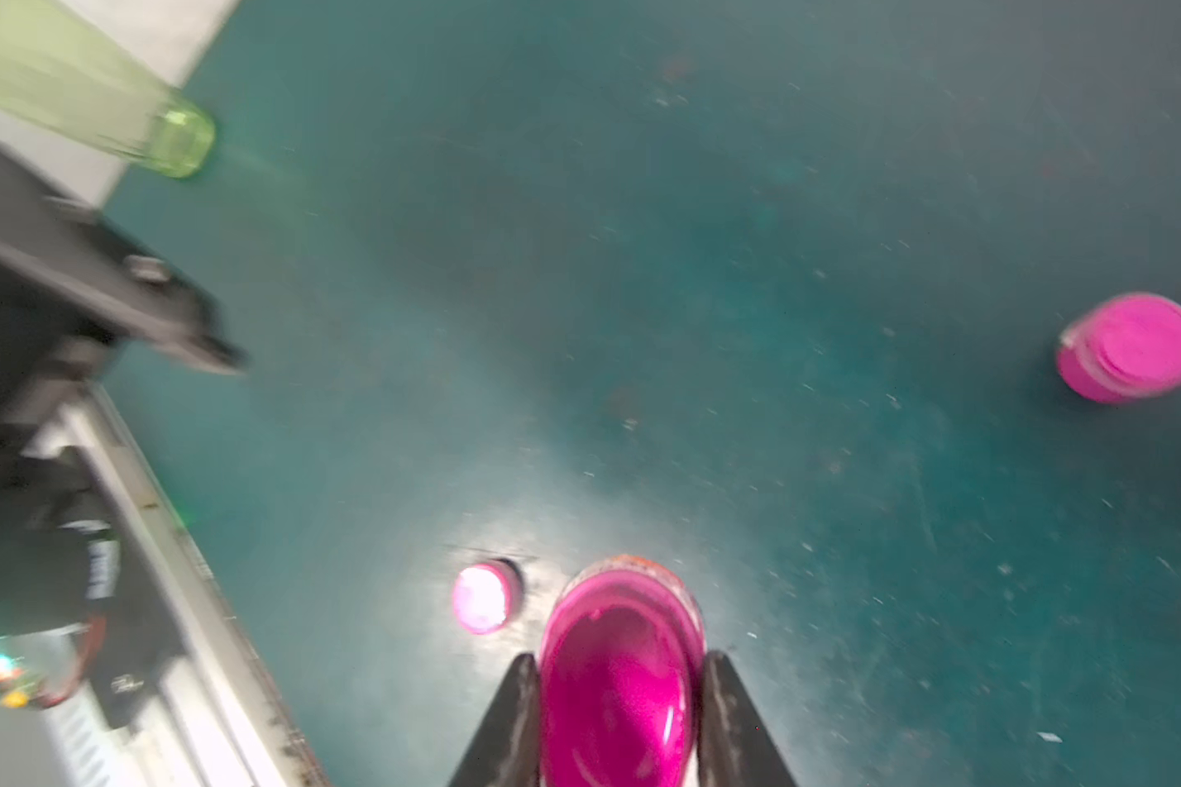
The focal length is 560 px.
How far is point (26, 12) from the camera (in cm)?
34.5
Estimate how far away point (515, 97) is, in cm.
37.6
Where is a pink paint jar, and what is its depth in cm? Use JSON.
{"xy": [1130, 351], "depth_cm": 20.5}
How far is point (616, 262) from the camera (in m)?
0.325
